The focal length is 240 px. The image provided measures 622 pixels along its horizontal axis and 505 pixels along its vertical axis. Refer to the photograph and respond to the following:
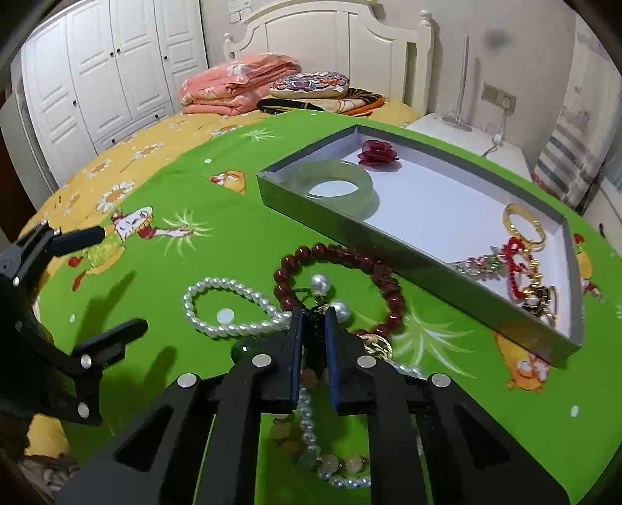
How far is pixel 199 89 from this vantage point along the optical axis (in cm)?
107.1

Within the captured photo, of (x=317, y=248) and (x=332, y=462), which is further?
(x=317, y=248)

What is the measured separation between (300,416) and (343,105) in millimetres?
1030

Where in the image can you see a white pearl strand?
(229,307)

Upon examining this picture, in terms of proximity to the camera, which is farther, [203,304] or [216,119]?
[216,119]

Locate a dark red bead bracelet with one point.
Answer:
[346,272]

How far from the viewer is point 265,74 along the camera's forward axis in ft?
3.338

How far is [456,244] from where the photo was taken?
170 millimetres

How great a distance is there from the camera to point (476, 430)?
0.134ft

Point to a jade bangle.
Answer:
(334, 181)

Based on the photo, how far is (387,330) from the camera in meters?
0.127

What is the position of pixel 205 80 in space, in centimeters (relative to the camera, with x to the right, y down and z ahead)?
(-64.3, -105.4, 103.7)

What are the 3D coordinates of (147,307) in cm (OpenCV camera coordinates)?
(-12.9, 3.9, 15.2)

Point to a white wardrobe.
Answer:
[97, 74]

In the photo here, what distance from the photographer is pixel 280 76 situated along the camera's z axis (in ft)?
3.545

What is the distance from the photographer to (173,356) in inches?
5.00

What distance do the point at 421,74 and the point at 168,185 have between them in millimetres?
1173

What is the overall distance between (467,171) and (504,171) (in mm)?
127

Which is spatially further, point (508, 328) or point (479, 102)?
point (479, 102)

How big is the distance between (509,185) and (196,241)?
0.322m

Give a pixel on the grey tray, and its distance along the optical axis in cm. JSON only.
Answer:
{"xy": [342, 229], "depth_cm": 16.5}

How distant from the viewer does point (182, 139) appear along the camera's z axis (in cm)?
88.6
